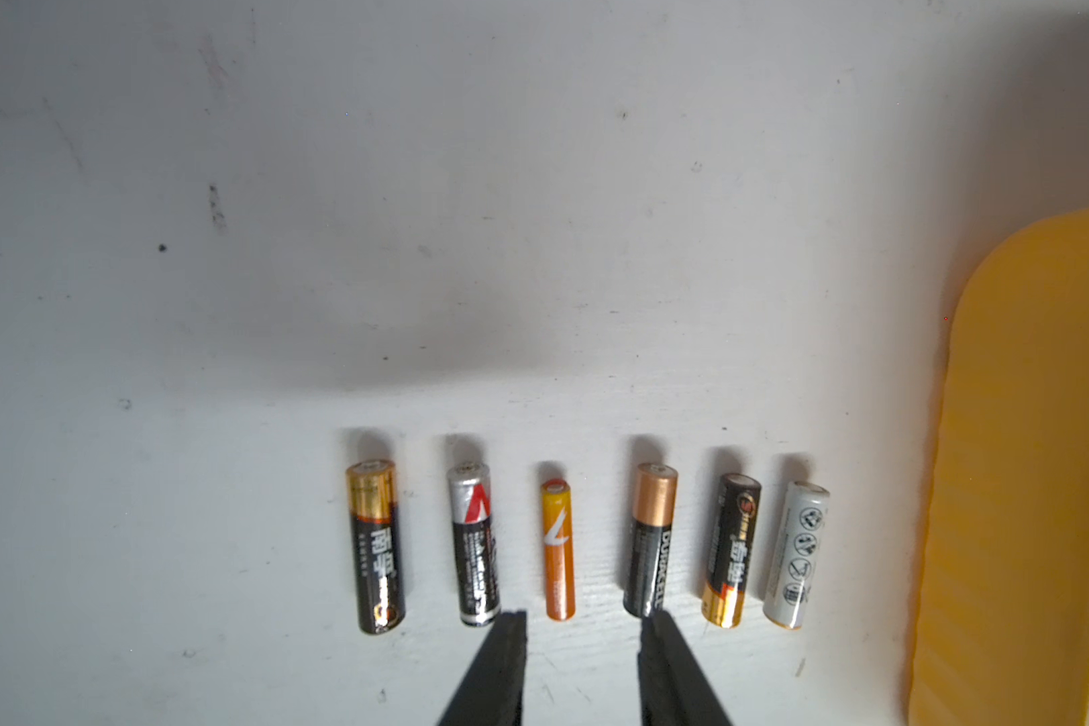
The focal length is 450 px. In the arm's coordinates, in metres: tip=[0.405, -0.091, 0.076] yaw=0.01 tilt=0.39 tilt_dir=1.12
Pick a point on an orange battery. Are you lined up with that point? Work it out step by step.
Orange battery: pixel (556, 550)
Spot straight below the gripper: (558, 518)
Gap right in the image ≈ -0.001 m
Gap up in the image ≈ -0.010 m
Image right, in the arm's axes = (cos(yaw), sin(yaw)) = (cos(0.01), sin(0.01)) = (1.000, 0.010)
Image up, in the arm's axes = (-sin(yaw), cos(yaw)) = (-0.010, 1.000)
Move = gap right * image right + gap up * image up = -0.001 * (1.000, 0.010) + (-0.010) * (-0.010, 1.000) = (-0.001, -0.010) m
Goal = tip + move = (0.405, -0.091) + (-0.001, -0.010) = (0.404, -0.101) m
Length of the move = sqrt((-0.001)^2 + (-0.010)^2) = 0.010 m
Lined up (within 0.02 m)? 0.010 < 0.02, so yes
